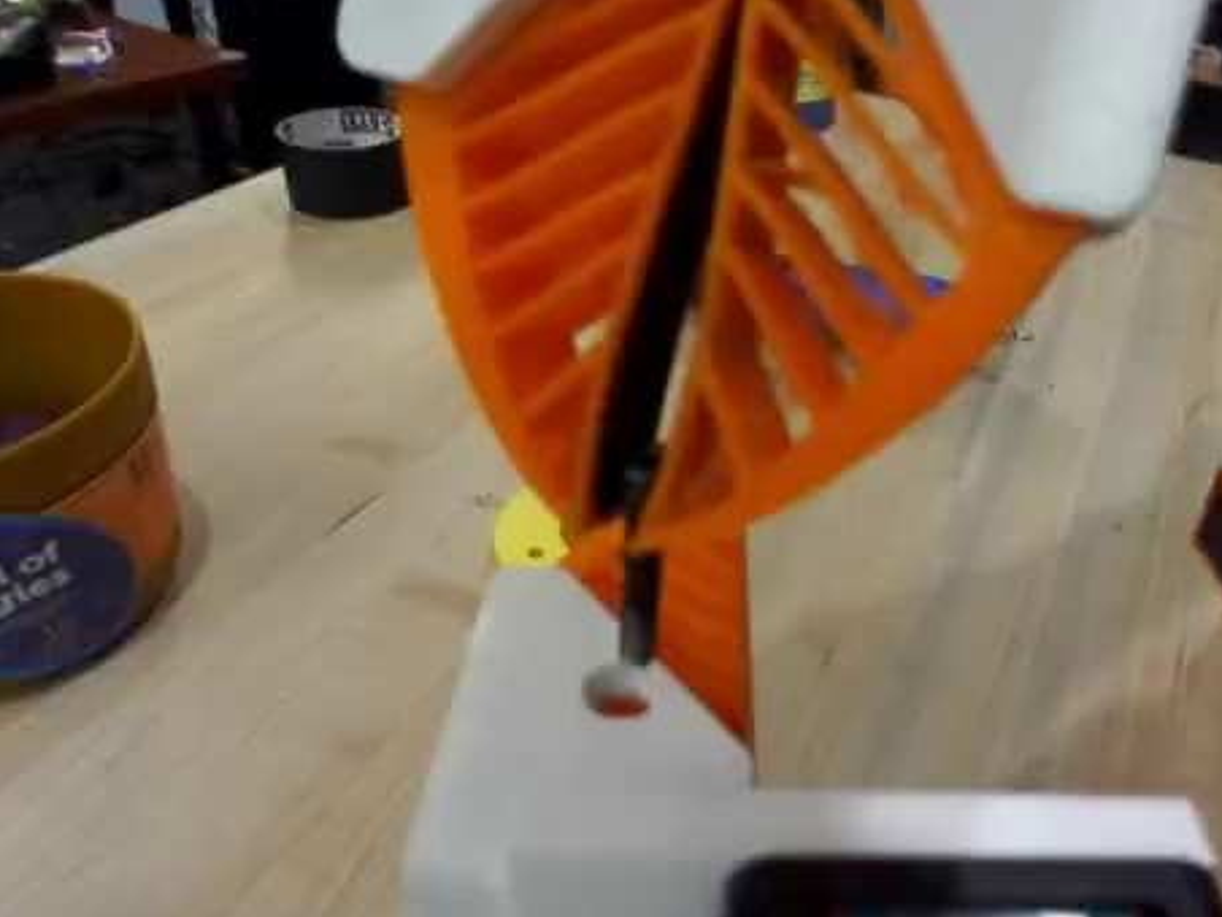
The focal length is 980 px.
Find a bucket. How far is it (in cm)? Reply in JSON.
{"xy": [31, 469], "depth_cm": 29.7}
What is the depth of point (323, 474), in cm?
44.7
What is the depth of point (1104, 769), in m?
0.346
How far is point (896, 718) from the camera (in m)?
0.357
